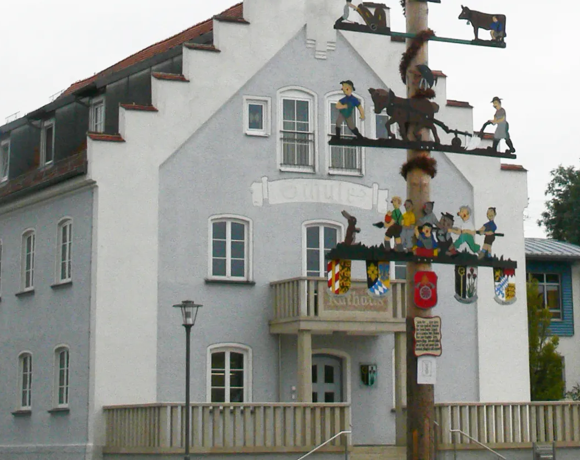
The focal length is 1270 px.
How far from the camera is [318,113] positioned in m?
31.4

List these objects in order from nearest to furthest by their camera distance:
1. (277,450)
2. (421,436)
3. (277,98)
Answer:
(421,436), (277,450), (277,98)

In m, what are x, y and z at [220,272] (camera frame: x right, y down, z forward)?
(-1.65, 1.02, 30.04)

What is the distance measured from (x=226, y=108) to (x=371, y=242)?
197 inches

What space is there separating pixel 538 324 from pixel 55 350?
18.5m

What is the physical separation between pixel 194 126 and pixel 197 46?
6.29ft

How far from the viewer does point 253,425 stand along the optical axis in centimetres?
2634

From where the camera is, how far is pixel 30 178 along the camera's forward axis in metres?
34.1

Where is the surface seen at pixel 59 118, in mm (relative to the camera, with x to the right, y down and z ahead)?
(-6246, -3028, 34321)

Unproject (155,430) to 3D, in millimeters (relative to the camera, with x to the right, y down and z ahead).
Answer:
(-2726, 4080, 25724)

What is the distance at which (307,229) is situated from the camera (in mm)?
31063

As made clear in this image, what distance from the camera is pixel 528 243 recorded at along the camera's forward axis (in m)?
54.3

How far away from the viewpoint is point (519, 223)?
1307 inches

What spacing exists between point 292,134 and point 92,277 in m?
6.24

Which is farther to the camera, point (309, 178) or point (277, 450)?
point (309, 178)

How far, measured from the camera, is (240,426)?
85.9ft

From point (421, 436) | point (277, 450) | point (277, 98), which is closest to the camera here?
point (421, 436)

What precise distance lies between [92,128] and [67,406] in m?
7.84

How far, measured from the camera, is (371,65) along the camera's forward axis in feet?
106

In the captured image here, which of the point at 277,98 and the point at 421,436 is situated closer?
the point at 421,436

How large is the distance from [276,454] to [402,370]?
207 inches

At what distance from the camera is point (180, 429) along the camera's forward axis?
25709 millimetres

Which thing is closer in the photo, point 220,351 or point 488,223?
point 488,223
